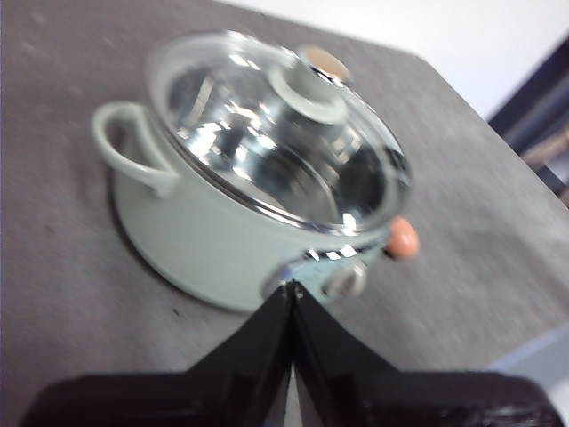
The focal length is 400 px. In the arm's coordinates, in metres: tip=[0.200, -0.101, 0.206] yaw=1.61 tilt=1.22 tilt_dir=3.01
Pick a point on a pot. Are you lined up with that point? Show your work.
Pot: pixel (204, 232)
Spot straight below the gripper: below the picture
Error right in the picture ~ -0.019 m
Error up in the picture ~ 0.115 m
Picture right, in the arm's axes = (cos(yaw), sin(yaw)) = (cos(1.61), sin(1.61)) = (-0.039, 0.999)
Picture up, in the arm's axes = (-sin(yaw), cos(yaw)) = (-0.999, -0.039)
Move = error right * picture right + error up * picture up = -0.019 * (-0.039, 0.999) + 0.115 * (-0.999, -0.039) = (-0.114, -0.023) m
Goal = tip + move = (0.200, -0.101) + (-0.114, -0.023) = (0.086, -0.124) m
Length of the move = sqrt((-0.114)**2 + (-0.023)**2) = 0.116 m
Lined up (within 0.02 m)? 0.116 >= 0.02, so no
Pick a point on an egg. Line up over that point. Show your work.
Egg: pixel (404, 237)
Spot straight below the gripper: below the picture
Error right in the picture ~ 0.231 m
Error up in the picture ~ 0.268 m
Picture right, in the arm's axes = (cos(yaw), sin(yaw)) = (cos(1.61), sin(1.61)) = (-0.039, 0.999)
Picture up, in the arm's axes = (-sin(yaw), cos(yaw)) = (-0.999, -0.039)
Move = error right * picture right + error up * picture up = 0.231 * (-0.039, 0.999) + 0.268 * (-0.999, -0.039) = (-0.277, 0.220) m
Goal = tip + move = (0.200, -0.101) + (-0.277, 0.220) = (-0.077, 0.119) m
Length of the move = sqrt((-0.277)**2 + 0.220**2) = 0.354 m
Lined up before moving (within 0.02 m)? 0.354 >= 0.02, so no
